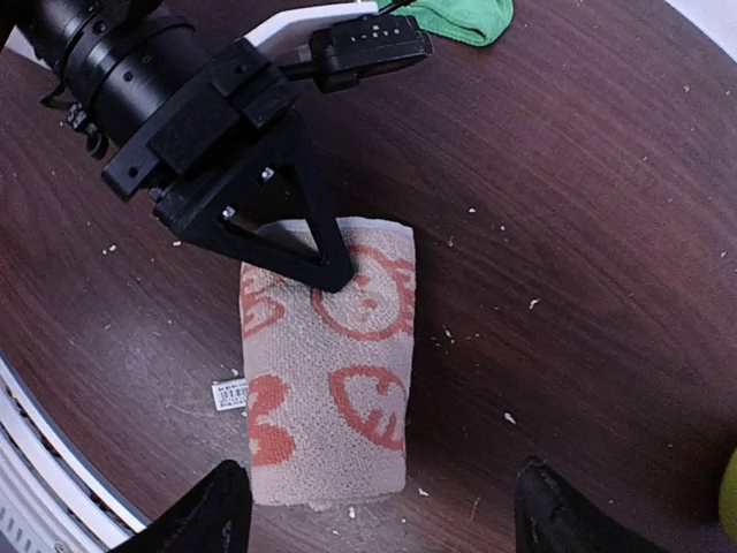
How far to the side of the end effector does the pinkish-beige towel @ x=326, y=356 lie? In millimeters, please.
About 21 millimeters to the left, I think.
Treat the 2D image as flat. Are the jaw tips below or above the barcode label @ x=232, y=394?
The jaw tips appear below the barcode label @ x=232, y=394 in the 2D image.
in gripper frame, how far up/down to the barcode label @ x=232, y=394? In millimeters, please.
It's 55 millimeters down.
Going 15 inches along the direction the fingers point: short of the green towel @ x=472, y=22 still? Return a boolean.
False
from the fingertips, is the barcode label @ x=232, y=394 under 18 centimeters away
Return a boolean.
True
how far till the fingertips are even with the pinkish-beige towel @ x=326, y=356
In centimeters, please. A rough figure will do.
7 centimeters.
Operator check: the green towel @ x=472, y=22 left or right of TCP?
Right, judging by the image.
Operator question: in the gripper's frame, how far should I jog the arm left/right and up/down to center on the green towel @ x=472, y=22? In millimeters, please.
It's 74 millimeters to the right and 164 millimeters up.
